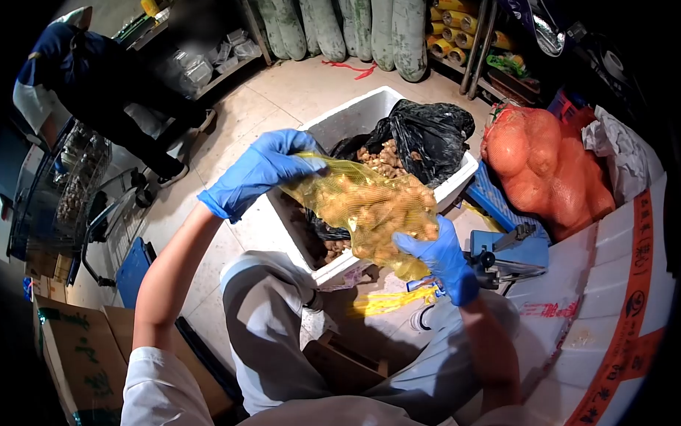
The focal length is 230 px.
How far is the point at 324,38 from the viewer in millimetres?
1148

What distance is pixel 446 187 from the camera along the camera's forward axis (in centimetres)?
55.8

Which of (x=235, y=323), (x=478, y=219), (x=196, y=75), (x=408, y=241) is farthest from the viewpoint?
(x=196, y=75)

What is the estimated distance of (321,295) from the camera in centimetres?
75.7

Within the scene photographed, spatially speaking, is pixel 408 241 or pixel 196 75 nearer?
pixel 408 241

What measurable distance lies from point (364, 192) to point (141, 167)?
1817 mm

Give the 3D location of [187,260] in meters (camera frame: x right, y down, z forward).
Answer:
(-0.175, 0.053, 0.215)

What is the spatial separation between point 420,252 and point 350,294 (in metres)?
0.583

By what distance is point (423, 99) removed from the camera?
111.2 cm

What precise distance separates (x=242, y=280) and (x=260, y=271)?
0.119 ft

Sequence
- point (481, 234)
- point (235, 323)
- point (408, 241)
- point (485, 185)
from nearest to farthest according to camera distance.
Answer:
point (408, 241), point (235, 323), point (481, 234), point (485, 185)

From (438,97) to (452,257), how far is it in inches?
48.13

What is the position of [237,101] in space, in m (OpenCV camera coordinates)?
(-0.675, -0.745, 1.266)

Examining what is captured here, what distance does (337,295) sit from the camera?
0.770 m

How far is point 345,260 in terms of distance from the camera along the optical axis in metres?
0.529

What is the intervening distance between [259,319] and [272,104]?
1.241m

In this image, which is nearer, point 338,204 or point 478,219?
point 338,204

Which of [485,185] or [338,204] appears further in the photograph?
[485,185]

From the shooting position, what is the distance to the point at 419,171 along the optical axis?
2.411 ft

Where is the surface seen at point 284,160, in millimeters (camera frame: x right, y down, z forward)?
(-57, -54, 222)

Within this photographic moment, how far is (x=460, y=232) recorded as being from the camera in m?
0.851

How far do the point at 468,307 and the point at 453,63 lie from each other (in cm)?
128.4

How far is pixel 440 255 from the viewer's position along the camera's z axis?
24.5cm
